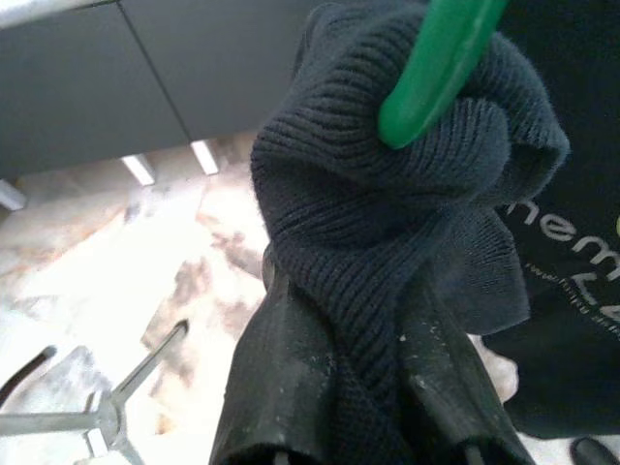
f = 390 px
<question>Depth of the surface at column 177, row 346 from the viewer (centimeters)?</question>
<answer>85.2 cm.</answer>
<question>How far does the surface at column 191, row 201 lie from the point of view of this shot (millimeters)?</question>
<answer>1049 mm.</answer>
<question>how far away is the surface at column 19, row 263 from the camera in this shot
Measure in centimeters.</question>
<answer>102.3 cm.</answer>
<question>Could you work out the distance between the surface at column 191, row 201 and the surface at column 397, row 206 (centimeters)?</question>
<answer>104.4 cm.</answer>
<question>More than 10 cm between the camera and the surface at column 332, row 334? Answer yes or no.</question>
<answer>No.</answer>
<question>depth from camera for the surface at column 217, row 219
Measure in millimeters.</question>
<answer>1009 mm.</answer>
